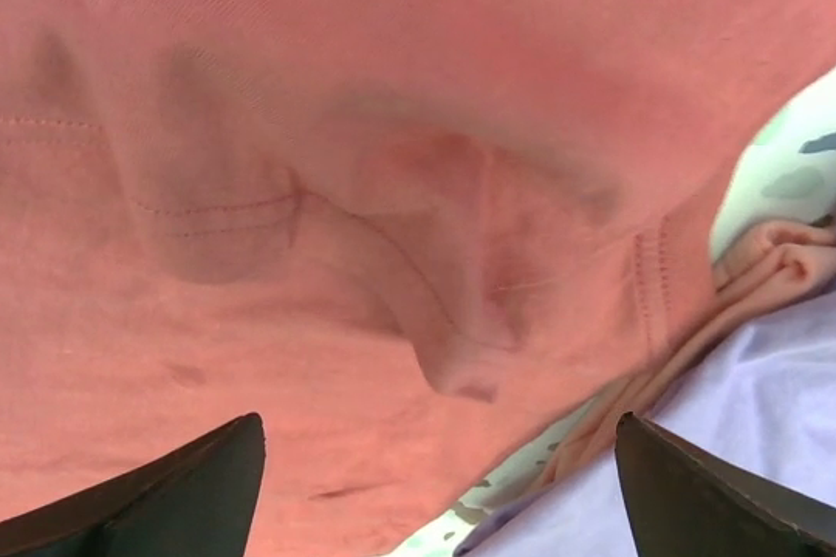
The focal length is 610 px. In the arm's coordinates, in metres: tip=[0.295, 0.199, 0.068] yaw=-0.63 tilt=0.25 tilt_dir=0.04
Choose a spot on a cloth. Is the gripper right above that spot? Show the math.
Cloth: at (812, 398)
Where the gripper would land: (403, 286)
Offset right in the picture ≈ 0.131 m
Offset up in the picture ≈ -0.033 m
Picture right, in the arm's axes = (cos(yaw), sin(yaw)) = (cos(-0.63), sin(-0.63)) = (0.808, -0.589)
Picture up, in the arm's axes = (-sin(yaw), cos(yaw)) = (0.589, 0.808)
Move = offset right · picture right + offset up · picture up = 0.131 · (0.808, -0.589) + (-0.033) · (0.589, 0.808) = (0.086, -0.104) m
Target = tip + move = (0.295, 0.199) + (0.086, -0.104) = (0.381, 0.095) m
Length of the move = √(0.086² + (-0.104)²) = 0.135 m
Lined up (within 0.02 m)? 0.135 ≥ 0.02, so no
